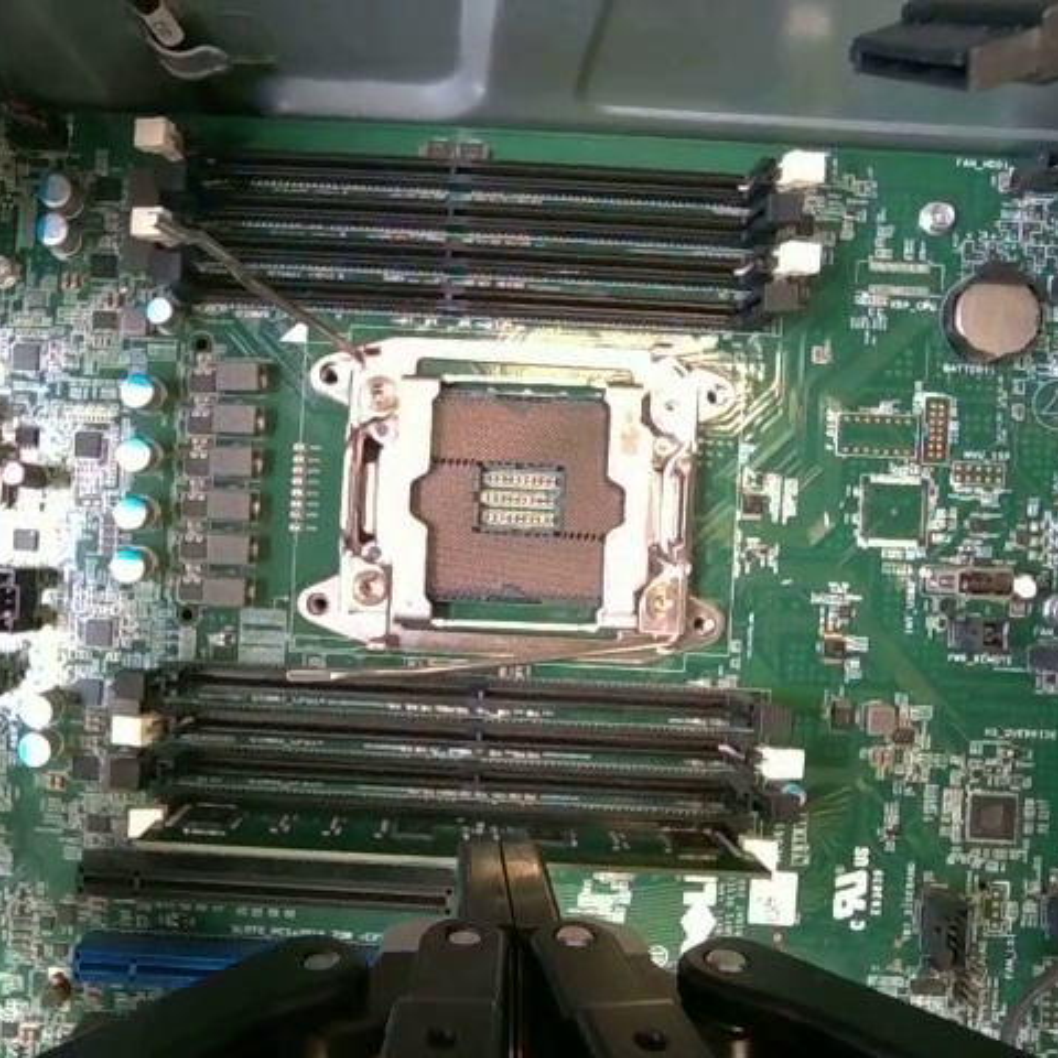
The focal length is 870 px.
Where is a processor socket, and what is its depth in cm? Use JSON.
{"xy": [519, 501], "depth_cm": 21.1}
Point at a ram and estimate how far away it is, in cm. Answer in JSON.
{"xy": [303, 849], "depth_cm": 19.0}
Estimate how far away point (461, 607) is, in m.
0.21
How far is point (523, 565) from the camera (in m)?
0.21
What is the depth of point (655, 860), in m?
0.19
